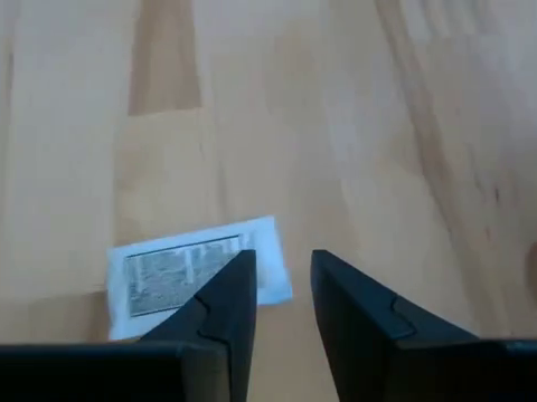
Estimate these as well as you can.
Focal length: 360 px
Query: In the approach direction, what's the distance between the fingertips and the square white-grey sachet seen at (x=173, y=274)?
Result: 1.8 cm
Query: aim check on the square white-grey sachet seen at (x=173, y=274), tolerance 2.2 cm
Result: No
